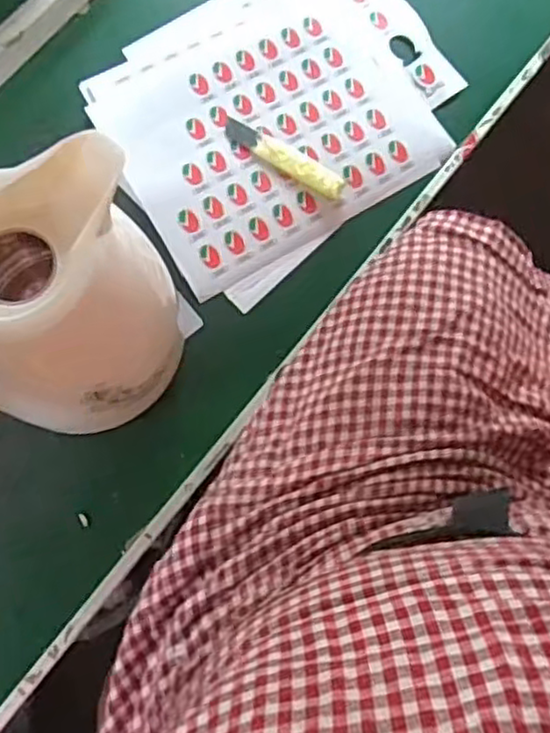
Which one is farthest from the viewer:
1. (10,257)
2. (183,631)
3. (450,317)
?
(450,317)

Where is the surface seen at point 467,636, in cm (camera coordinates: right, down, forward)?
(7.3, 10.1, 27.4)

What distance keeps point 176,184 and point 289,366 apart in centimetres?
17.1

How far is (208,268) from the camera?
534mm

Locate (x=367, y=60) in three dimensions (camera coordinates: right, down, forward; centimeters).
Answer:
(7.8, -25.8, 56.7)

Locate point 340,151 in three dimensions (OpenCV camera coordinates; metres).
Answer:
(0.053, -0.175, 0.551)

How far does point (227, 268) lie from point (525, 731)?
0.377 m

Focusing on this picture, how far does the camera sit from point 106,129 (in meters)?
0.540

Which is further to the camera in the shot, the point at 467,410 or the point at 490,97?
the point at 490,97

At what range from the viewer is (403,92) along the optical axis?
0.567 metres

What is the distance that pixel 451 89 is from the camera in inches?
22.35

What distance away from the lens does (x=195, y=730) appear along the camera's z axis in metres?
0.271

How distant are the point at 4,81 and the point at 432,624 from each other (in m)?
0.516

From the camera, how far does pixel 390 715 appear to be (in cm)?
24.6

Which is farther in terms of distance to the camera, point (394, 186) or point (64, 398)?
point (394, 186)

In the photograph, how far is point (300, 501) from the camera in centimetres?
44.3

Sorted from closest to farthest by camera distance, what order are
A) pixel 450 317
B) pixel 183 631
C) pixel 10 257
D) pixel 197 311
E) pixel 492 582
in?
pixel 492 582 < pixel 10 257 < pixel 183 631 < pixel 450 317 < pixel 197 311

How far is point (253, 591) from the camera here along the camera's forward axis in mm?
417

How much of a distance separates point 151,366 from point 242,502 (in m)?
0.105

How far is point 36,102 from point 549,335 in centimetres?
45.1

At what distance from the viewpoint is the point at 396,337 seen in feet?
1.563

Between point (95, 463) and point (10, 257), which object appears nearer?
point (10, 257)

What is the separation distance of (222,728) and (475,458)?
261 millimetres
